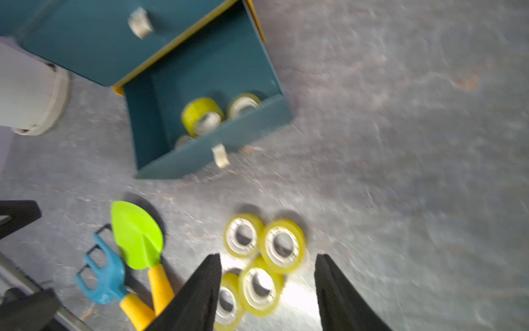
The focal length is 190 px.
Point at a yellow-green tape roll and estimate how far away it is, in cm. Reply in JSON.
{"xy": [202, 115], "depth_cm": 21.5}
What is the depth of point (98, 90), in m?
0.344
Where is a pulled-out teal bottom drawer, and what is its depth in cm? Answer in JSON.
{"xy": [219, 66], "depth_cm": 26.7}
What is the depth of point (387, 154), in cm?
19.4
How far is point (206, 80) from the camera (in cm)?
27.0
